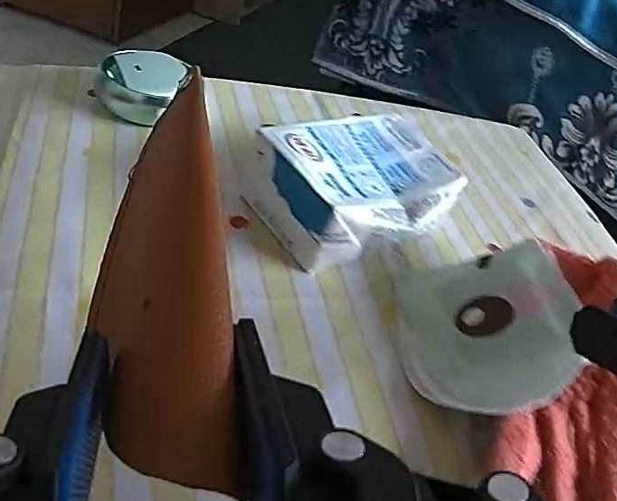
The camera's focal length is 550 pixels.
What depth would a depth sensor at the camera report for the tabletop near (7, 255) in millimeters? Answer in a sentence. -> The picture puts the tabletop near (7, 255) at a depth of 209 mm.
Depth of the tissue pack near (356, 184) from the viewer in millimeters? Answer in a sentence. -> From the look of it, the tissue pack near (356, 184) is 266 mm from the camera.
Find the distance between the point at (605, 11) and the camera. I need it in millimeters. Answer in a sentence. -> The range from the camera to the point at (605, 11) is 474 mm.
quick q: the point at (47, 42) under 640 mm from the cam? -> No
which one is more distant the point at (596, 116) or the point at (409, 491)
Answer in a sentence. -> Measured from the camera, the farther of the point at (596, 116) and the point at (409, 491) is the point at (596, 116).
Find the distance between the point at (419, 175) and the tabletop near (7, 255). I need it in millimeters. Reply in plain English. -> Straight-line distance, the point at (419, 175) to the tabletop near (7, 255): 208 mm.
